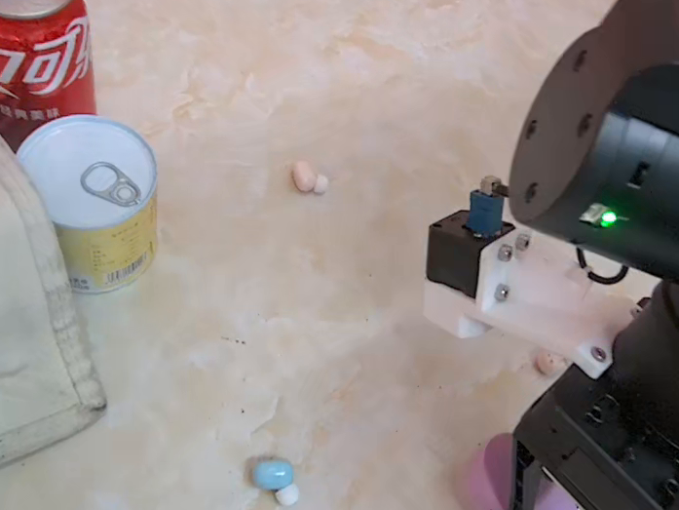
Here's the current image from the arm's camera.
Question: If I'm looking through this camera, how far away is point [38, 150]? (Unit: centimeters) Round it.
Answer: 35 centimeters

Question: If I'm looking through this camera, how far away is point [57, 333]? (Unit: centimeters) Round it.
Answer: 33 centimeters

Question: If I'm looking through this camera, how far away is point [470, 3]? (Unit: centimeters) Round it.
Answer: 64 centimeters

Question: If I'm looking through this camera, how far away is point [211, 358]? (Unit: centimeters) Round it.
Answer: 37 centimeters

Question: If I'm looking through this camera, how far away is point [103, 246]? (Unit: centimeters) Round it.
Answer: 35 centimeters

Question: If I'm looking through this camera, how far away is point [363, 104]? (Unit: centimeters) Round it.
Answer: 52 centimeters

